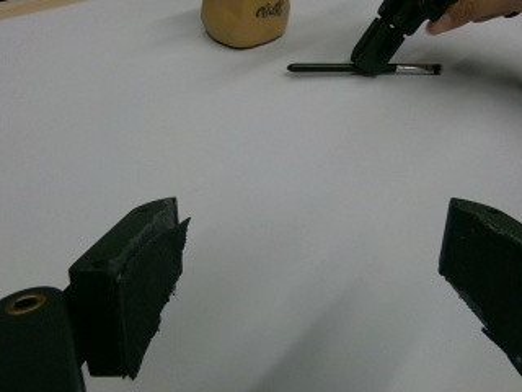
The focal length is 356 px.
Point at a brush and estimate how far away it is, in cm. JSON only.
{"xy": [322, 68], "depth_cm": 30.7}
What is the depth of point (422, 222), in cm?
21.7
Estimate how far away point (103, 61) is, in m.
0.296
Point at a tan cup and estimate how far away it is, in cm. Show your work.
Pixel: (246, 22)
Endpoints: (203, 24), (286, 24)
Size in the image = 286 - 203 = 83 px
Real size ~ 7.8 cm
Distance from the camera = focal length * real size / size in the image = 356 * 7.8 / 83 = 33.5 cm
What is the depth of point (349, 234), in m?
0.206
